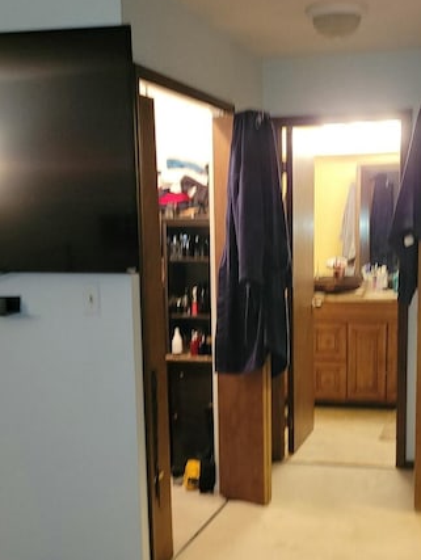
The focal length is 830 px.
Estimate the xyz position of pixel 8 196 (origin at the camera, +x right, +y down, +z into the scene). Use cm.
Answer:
(-76, -31, 320)

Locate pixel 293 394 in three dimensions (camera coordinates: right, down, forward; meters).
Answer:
(0.52, 0.72, 5.19)

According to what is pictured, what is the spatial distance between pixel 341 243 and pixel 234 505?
3278 millimetres

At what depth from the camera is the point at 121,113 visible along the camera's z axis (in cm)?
307

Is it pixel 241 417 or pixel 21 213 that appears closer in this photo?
pixel 21 213

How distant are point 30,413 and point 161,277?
78 cm

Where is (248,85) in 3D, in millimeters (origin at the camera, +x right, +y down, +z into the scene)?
(206, -1029, 4574)

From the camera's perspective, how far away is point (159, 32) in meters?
3.36

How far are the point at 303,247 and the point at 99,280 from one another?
7.83 feet

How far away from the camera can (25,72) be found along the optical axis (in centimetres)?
315

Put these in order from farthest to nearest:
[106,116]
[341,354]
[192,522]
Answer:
[341,354]
[192,522]
[106,116]

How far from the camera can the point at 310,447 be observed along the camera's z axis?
5364mm

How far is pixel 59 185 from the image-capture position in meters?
3.15

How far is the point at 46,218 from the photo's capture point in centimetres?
316

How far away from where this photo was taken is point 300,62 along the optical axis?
15.7 feet

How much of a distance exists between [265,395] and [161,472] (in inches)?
38.2

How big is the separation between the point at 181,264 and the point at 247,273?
3.22 feet

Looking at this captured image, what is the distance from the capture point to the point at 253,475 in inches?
170

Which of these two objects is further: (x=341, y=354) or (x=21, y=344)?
(x=341, y=354)

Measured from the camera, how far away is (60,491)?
10.8 feet

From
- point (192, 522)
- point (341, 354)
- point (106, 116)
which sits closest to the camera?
point (106, 116)

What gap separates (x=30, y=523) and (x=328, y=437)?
9.03 ft

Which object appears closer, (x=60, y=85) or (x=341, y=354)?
(x=60, y=85)
